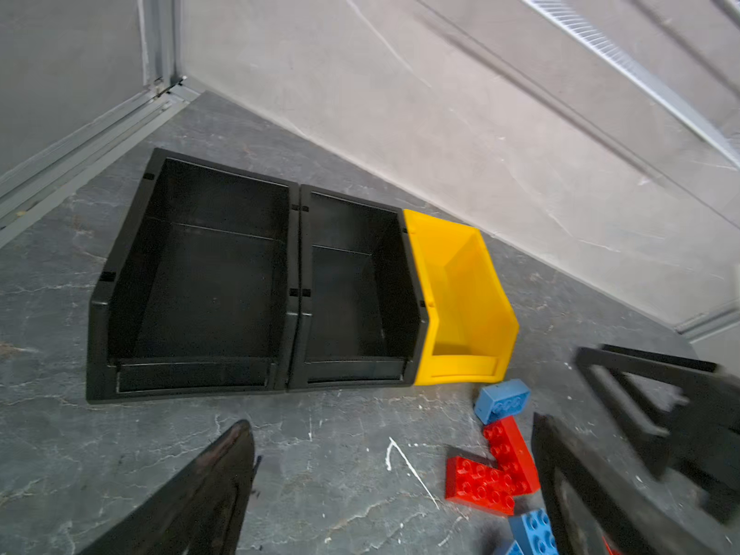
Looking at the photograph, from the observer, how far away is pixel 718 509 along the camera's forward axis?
0.155 meters

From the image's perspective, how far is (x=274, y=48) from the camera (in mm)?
447

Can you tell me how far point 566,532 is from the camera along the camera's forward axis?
0.078 meters

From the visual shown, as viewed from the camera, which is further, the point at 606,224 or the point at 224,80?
the point at 606,224

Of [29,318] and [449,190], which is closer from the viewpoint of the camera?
[29,318]

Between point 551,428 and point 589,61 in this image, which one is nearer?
point 551,428

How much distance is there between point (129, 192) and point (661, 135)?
28.34 inches

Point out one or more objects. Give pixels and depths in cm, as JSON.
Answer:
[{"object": "outer black bin", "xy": [98, 308], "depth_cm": 20.4}]

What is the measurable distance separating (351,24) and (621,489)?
20.01 inches

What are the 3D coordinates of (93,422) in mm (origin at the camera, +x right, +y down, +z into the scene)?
(-188, 92, 236)

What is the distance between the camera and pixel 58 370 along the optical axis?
0.802 ft

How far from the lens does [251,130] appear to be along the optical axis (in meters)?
0.461

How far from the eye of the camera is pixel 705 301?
647 mm

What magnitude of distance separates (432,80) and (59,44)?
42.6 cm

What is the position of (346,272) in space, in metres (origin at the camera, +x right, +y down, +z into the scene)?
(-0.027, -0.007, 0.395)

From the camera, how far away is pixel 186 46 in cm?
46.6

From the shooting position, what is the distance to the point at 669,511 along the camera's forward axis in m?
0.385

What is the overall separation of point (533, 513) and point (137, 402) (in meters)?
0.358
